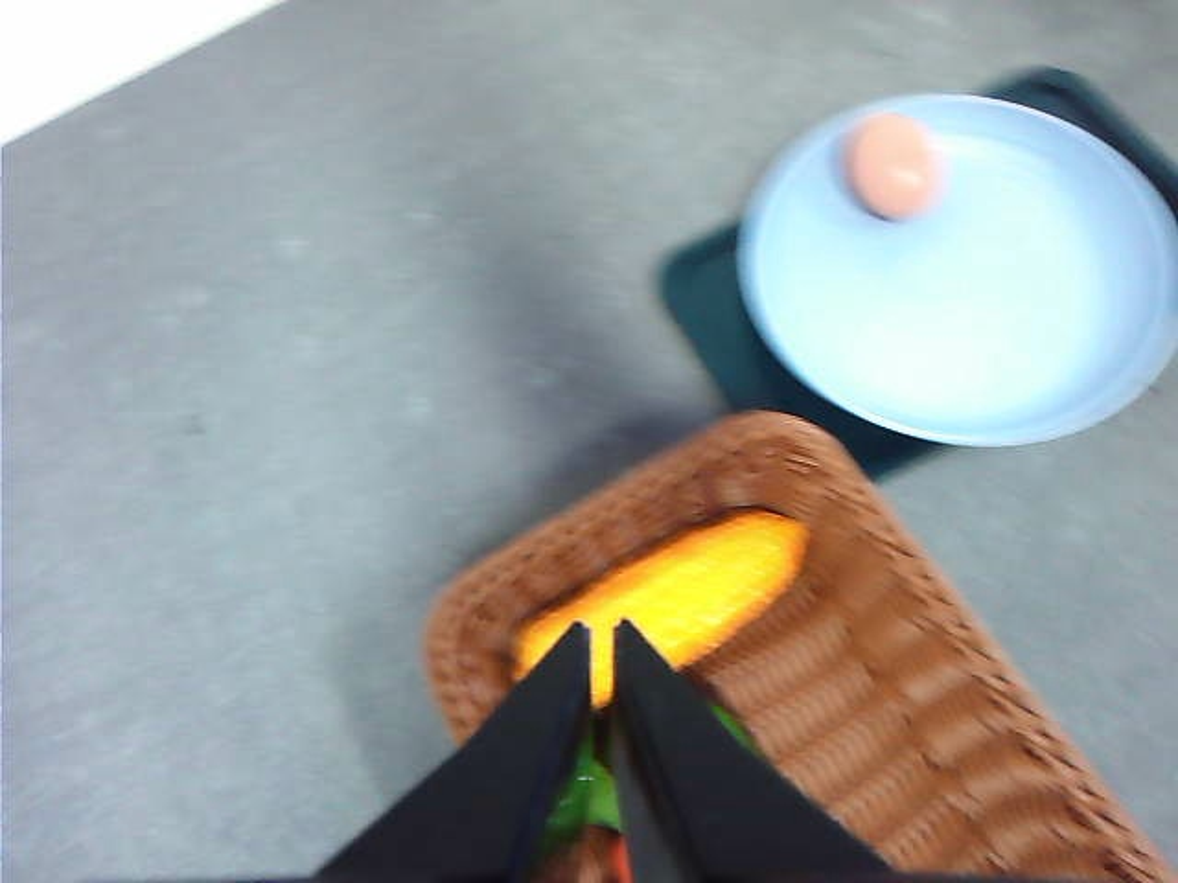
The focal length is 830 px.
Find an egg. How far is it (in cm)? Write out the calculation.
Pixel: (893, 164)
Endpoints: (875, 114), (910, 217)
Span in pixels = √((910 - 875)² + (217 - 114)²) = 109 px
Physical span ≈ 5.8 cm
Distance = focal length · physical span / span in pixels = 830 · 5.8 / 109 = 44.2 cm
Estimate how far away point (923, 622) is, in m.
0.337
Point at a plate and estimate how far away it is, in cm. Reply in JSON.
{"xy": [1004, 317], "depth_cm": 43.6}
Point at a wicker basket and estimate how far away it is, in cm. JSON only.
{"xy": [869, 685], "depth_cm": 36.9}
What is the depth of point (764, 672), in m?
0.376
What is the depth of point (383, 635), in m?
0.420
